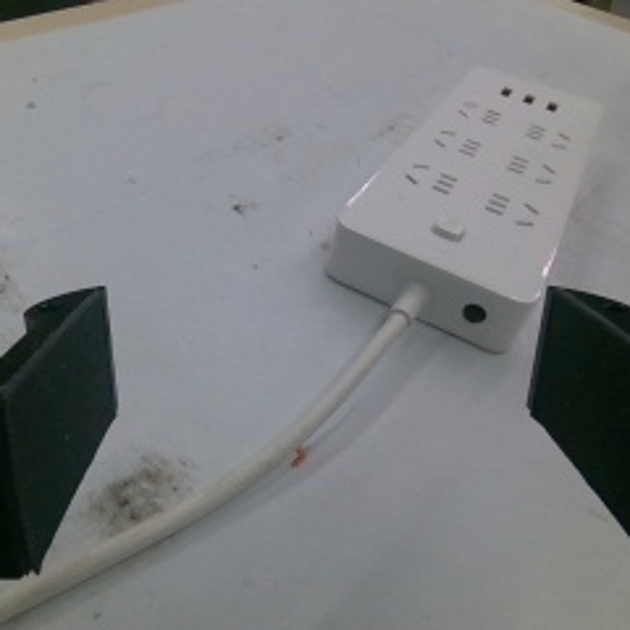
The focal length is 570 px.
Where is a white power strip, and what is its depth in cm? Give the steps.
Location: (452, 221)
Edges: (379, 172), (561, 233)
Apparent size = sqrt((561 - 379)^2 + (233 - 172)^2) = 192 px
Physical size: about 8.4 cm
Depth = focal length * physical size / apparent size = 570 * 8.4 / 192 = 24.9 cm
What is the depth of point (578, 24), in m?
0.55
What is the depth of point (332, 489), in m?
0.18
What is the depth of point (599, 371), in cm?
8.6
